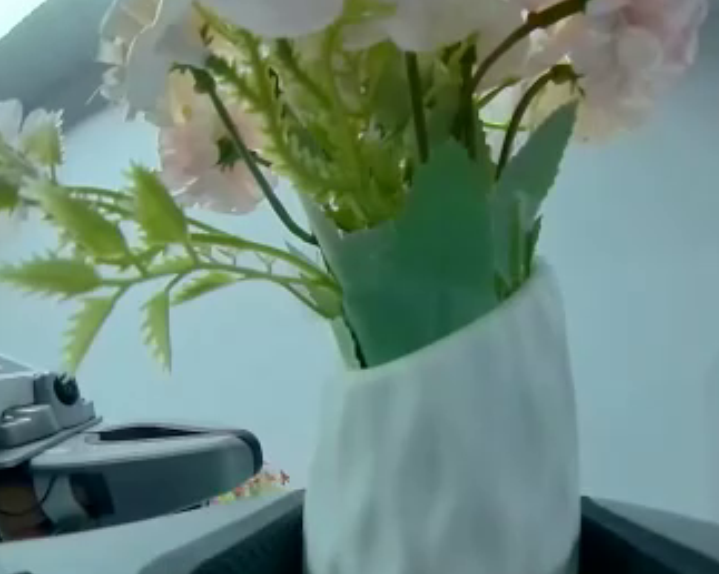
Input: If I'm looking through this camera, how far away is the spot at x=688, y=479? (in inches)
Output: About 17.3 inches from the camera.
Input: Estimate the camera's range to the spot at x=257, y=285. (in inches)
Output: Looks like 30.7 inches.
Input: I'd like the distance from the camera to the spot at x=277, y=463. (in inches)
Output: About 25.7 inches from the camera.
